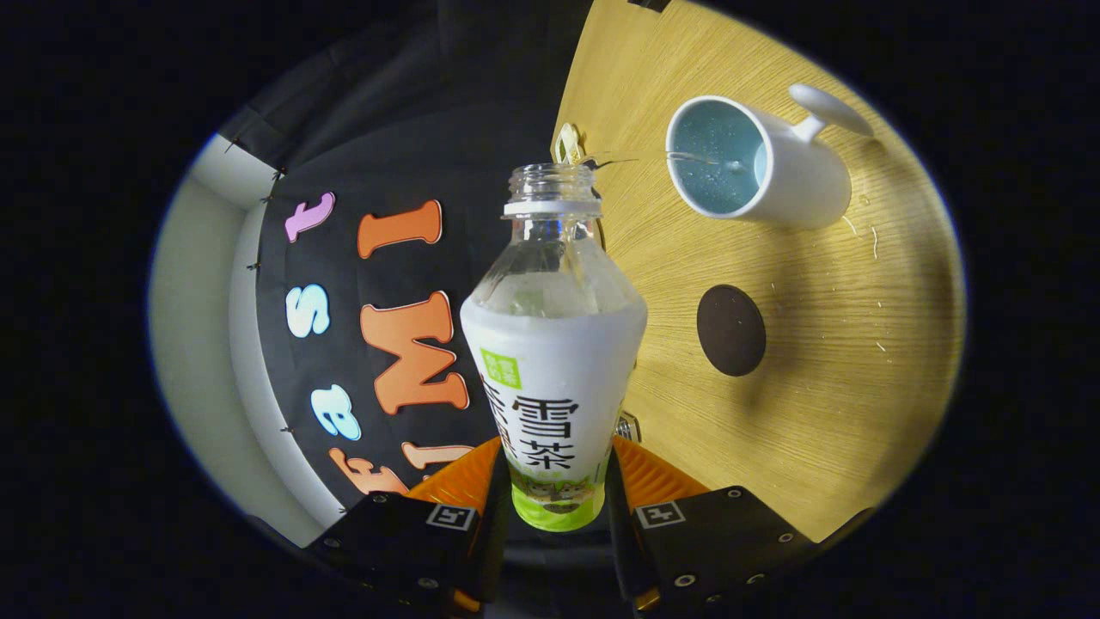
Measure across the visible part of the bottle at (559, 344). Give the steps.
Actual span ≈ 5.3 cm
Endpoints: (477, 369), (646, 319)
Apparent span = sqrt((646 - 477)^2 + (369 - 319)^2) = 176 px
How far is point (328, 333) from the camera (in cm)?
70.7
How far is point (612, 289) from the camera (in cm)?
7.7
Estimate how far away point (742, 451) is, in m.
0.23
